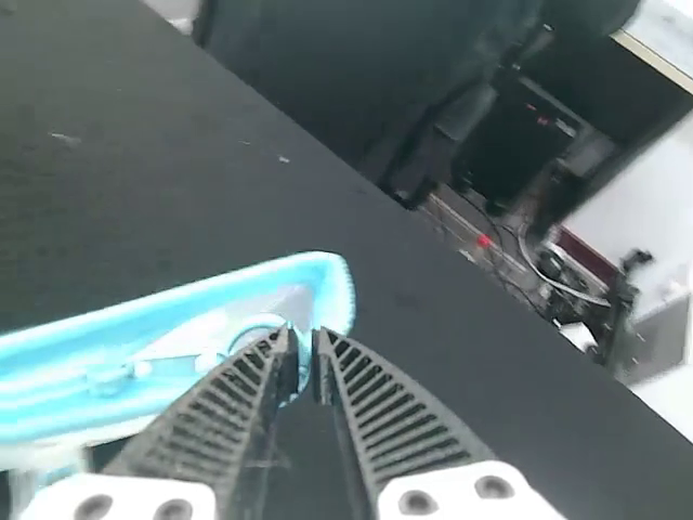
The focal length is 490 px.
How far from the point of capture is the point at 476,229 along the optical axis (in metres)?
1.67

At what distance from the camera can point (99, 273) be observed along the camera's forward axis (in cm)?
33.6

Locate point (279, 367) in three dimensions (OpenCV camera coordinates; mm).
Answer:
(-18, 25, 115)

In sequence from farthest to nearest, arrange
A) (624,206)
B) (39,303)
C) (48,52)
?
1. (624,206)
2. (48,52)
3. (39,303)

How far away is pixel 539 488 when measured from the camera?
0.36 meters

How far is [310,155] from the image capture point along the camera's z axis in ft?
1.55

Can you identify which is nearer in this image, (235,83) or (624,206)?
(235,83)

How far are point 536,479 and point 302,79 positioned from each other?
0.55 m

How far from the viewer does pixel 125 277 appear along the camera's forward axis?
340 mm

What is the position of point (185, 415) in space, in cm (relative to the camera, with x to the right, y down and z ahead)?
(-3.2, 3.0, 9.3)

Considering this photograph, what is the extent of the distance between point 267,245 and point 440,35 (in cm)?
36.6

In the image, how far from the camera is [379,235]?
0.44 metres

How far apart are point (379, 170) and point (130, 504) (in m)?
0.69

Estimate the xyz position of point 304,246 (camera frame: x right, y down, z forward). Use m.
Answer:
(-0.043, -0.012, 0.409)

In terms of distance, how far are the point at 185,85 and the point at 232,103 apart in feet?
0.15

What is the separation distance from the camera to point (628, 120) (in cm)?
131.9

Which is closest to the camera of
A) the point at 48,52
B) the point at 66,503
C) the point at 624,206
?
the point at 66,503

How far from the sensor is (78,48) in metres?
0.45

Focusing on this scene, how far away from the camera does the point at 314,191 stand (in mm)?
447

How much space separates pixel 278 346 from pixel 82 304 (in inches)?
10.09

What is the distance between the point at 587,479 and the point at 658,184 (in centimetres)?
139.8

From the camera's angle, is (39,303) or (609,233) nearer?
(39,303)

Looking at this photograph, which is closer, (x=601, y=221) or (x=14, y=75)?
(x=14, y=75)
